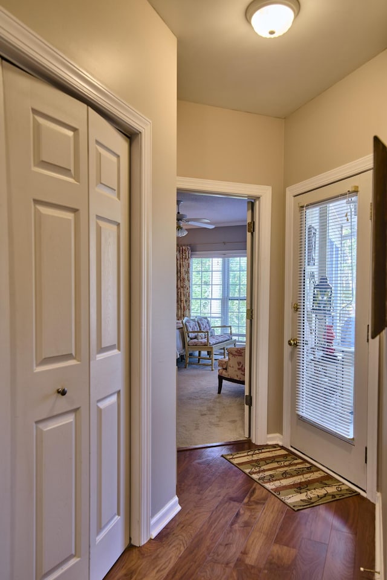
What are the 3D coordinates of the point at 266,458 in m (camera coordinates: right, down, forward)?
(0.57, 1.32, 2.84)

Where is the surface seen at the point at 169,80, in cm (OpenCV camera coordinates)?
(-14, -119, 205)

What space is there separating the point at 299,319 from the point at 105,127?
6.69 ft

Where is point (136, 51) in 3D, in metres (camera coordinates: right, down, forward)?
(-0.28, -1.16, 1.76)

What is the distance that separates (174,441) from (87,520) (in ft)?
2.30

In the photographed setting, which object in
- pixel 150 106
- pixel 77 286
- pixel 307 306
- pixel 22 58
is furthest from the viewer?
pixel 307 306

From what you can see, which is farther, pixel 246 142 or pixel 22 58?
pixel 246 142

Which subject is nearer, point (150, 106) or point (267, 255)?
point (150, 106)

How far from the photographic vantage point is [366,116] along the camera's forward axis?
2.33 meters

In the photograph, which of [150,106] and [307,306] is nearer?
[150,106]

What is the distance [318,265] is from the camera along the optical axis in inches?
107

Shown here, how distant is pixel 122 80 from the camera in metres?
1.67

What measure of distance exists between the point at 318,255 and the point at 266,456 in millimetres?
1630

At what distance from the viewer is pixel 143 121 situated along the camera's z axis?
71.0 inches

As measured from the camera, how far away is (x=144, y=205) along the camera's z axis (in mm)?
1822

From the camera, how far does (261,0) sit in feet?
5.94

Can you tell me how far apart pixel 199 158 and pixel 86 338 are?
1877 mm

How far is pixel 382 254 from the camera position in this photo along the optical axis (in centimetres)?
106

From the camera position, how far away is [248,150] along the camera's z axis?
301 cm

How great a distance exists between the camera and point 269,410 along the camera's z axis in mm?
3109

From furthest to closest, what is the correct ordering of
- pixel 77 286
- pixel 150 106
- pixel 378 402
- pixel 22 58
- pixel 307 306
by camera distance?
pixel 307 306, pixel 378 402, pixel 150 106, pixel 77 286, pixel 22 58

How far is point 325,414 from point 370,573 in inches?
41.1

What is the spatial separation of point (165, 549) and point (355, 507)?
1.19 meters
